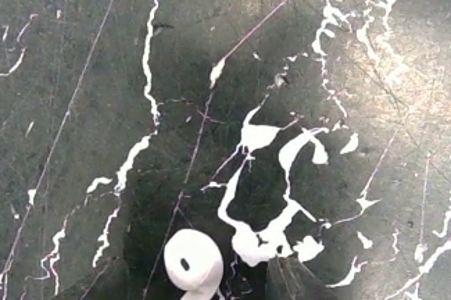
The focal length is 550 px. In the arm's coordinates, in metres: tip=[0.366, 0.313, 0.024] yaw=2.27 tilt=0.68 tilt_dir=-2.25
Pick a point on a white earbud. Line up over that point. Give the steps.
White earbud: pixel (192, 256)
Where the gripper would land: (197, 264)
Offset right in the picture ≈ -0.002 m
Offset up in the picture ≈ 0.003 m
Picture right, in the arm's axes = (cos(yaw), sin(yaw)) = (cos(2.27), sin(2.27)) = (-0.644, 0.765)
Picture up, in the arm's axes = (-sin(yaw), cos(yaw)) = (-0.765, -0.644)
Move = offset right × picture right + offset up × picture up = -0.002 × (-0.644, 0.765) + 0.003 × (-0.765, -0.644) = (-0.001, -0.003) m
Target = tip + move = (0.366, 0.313) + (-0.001, -0.003) = (0.365, 0.310) m
Length of the move = √((-0.001)² + (-0.003)²) = 0.003 m
Lined up before the move (within 0.02 m)? 0.003 < 0.02, so yes
